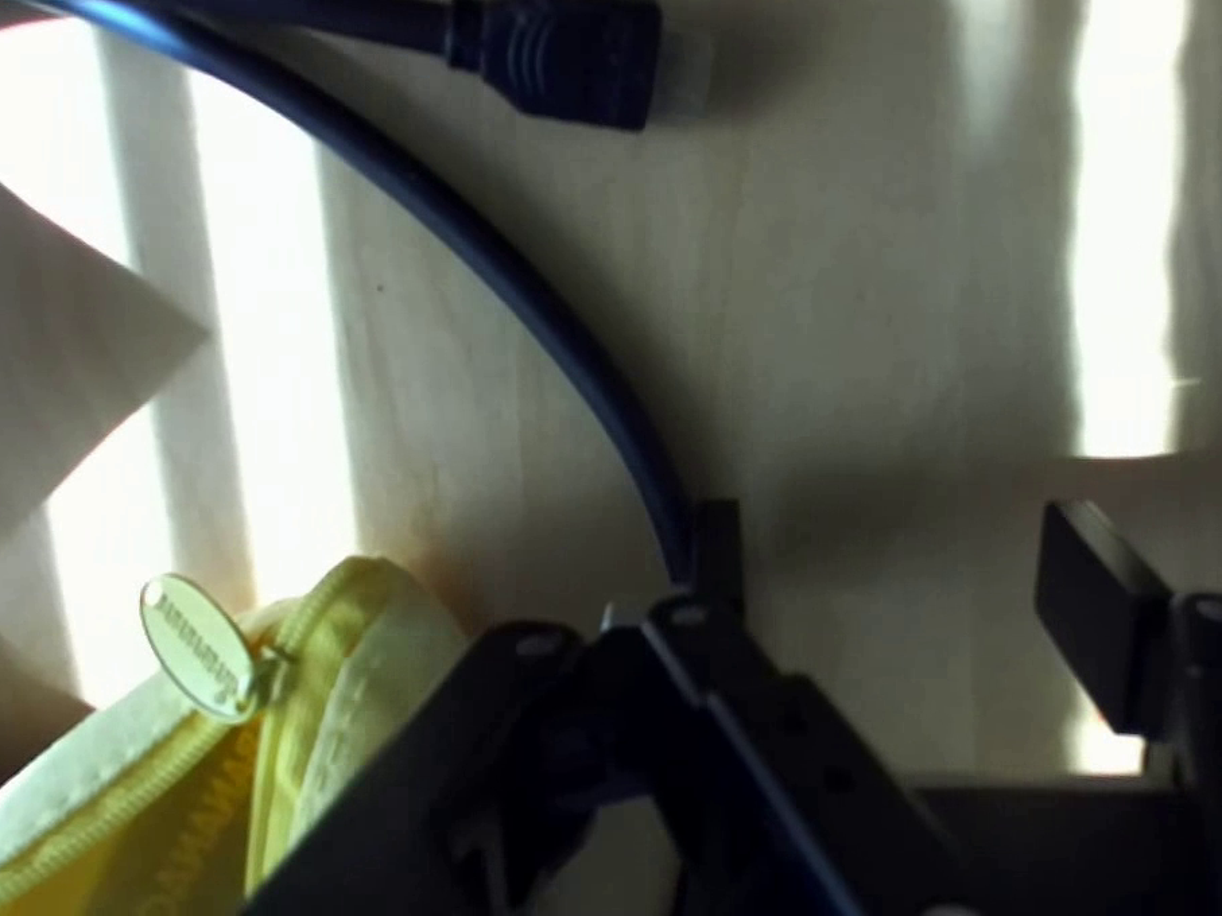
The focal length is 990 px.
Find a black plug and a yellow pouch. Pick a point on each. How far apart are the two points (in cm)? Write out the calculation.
Black plug: at (563, 45), depth ≈ 14.7 cm
Yellow pouch: at (162, 806), depth ≈ 14.3 cm
Offset in the image plane ≈ 12.5 cm
Depth offset = 14.7 − 14.3 = 0.4 cm
Straight-line distance = √(offset in the image plane² + depth offset²) = √(12.5² + 0.4²) = 12.5 cm
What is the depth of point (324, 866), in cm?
8.4
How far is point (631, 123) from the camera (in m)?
0.155
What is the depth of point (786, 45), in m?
0.167
